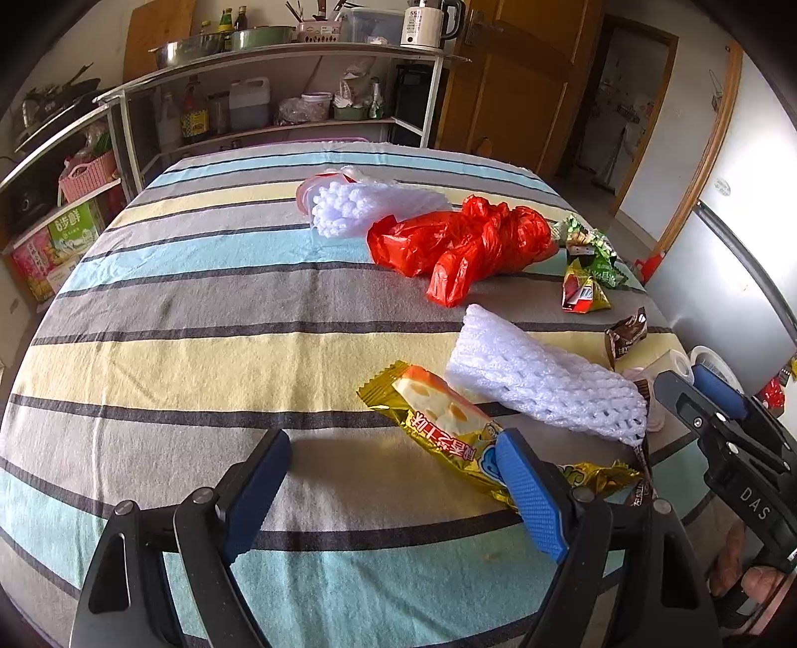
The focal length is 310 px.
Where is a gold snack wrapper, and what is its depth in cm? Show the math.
Pixel: (444, 423)
Opposite edges: (434, 454), (471, 403)
Span in the image = √((471 - 434)² + (454 - 403)²) = 63 px
Physical span ≈ 2.5 cm
Distance = focal length × physical span / span in the image = 310 × 2.5 / 63 = 12.3 cm
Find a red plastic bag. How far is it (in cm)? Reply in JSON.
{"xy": [466, 246], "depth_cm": 16.7}
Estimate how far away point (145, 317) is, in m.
0.145
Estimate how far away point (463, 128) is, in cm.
102.1
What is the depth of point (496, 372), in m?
0.119
